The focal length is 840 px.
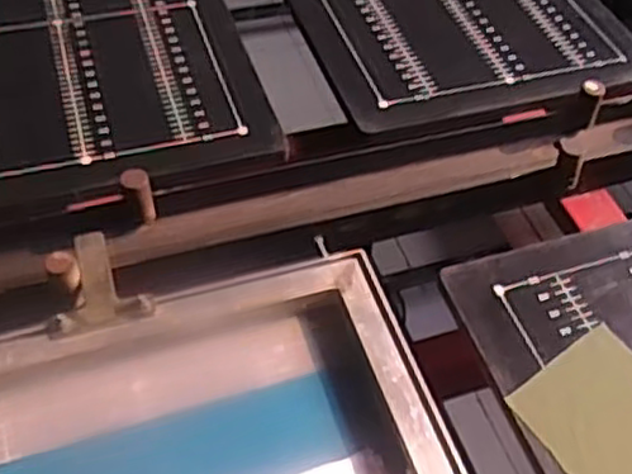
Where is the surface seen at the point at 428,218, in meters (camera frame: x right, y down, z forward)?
(0.107, -0.018, 0.793)

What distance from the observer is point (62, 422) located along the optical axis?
667 millimetres

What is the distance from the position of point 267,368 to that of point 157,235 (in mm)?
172

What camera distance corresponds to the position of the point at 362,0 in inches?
40.85

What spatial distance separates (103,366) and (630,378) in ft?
1.408

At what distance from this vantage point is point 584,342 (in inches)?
27.82

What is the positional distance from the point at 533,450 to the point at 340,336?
0.178m

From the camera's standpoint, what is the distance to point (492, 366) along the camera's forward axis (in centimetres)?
69.9

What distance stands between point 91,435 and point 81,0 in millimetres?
575

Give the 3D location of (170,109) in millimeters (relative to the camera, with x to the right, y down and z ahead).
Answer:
(-152, -135, 901)

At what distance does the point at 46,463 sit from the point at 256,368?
0.553 ft

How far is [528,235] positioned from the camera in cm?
93.8

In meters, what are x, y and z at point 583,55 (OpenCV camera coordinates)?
(0.316, -0.215, 0.967)

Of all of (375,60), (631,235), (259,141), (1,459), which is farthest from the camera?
(375,60)

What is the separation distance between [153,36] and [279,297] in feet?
1.374

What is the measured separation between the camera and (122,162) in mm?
848

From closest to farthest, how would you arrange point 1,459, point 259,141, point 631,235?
point 1,459, point 631,235, point 259,141

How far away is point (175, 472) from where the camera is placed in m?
0.628

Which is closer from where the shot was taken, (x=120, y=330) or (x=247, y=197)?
(x=120, y=330)

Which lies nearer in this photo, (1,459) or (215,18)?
(1,459)

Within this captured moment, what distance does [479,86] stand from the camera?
37.07 inches

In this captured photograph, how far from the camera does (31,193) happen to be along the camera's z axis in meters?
0.825

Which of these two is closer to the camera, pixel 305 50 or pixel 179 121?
pixel 179 121
